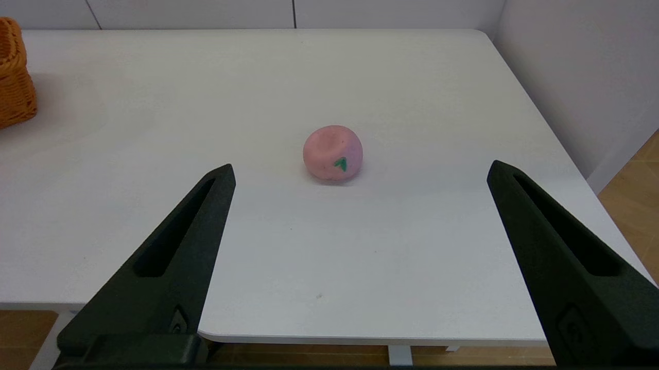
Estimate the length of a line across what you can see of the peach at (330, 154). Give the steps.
Physical size ≈ 6.8 cm
Opposite edges: (302, 154), (363, 154)
Size in the image = 363 - 302 = 61 px
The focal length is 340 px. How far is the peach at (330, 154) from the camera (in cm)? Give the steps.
Distance = focal length · physical size / size in the image = 340 · 6.8 / 61 = 37.9 cm
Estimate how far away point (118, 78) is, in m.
0.55
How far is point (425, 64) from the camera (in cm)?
57.8
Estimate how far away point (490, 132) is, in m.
0.46
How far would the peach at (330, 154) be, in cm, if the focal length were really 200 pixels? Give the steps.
Distance = focal length · physical size / size in the image = 200 · 6.8 / 61 = 22.3 cm
